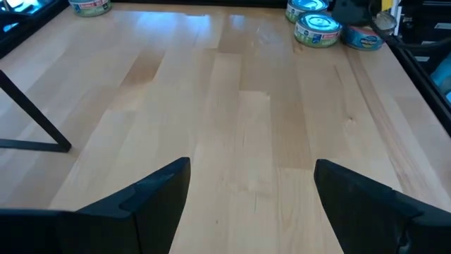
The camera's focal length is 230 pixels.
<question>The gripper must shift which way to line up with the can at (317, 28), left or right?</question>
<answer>I'm going with right.</answer>
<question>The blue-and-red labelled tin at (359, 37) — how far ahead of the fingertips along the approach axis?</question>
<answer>34.6 cm forward.</answer>
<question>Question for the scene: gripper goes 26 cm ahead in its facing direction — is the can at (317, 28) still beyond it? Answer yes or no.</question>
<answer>Yes</answer>
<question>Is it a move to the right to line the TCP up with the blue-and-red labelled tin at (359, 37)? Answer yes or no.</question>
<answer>Yes</answer>
